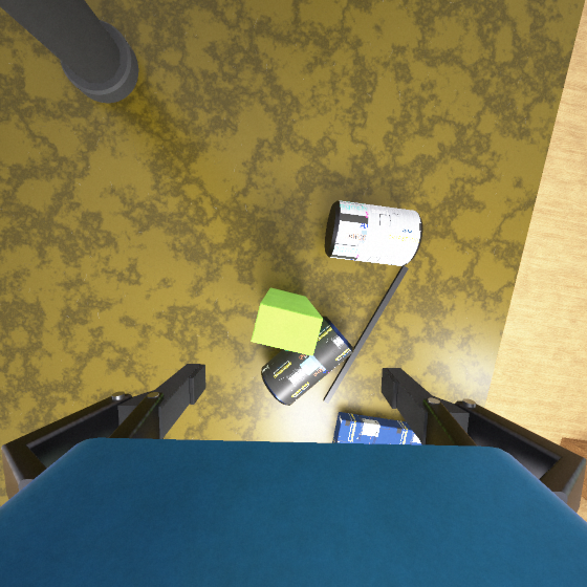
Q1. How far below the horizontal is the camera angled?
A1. 84°.

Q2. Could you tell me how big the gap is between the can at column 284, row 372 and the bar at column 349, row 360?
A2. 2.0 cm.

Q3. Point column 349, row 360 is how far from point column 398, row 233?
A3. 19.9 cm.

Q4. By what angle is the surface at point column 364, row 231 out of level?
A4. 5°.

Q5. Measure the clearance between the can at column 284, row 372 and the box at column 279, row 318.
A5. 1.2 cm.

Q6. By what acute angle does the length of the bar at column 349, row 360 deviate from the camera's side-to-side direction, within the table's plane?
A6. 61°.

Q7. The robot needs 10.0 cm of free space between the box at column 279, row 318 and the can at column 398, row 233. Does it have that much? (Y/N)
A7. N.

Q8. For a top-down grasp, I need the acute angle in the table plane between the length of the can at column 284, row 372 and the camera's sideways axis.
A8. 41°.

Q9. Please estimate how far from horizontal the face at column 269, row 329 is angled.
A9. 0°.

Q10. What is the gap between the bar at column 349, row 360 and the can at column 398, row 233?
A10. 1.9 cm.

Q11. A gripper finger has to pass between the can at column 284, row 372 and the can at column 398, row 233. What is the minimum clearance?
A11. 8.2 cm.

